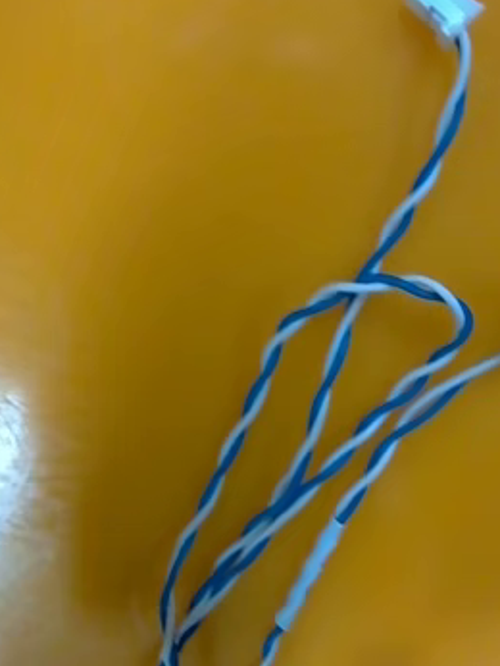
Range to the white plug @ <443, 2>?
approximately 9.2 cm
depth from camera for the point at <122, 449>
approximately 11.2 cm
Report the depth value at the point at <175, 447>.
approximately 11.2 cm
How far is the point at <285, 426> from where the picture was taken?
approximately 11.1 cm
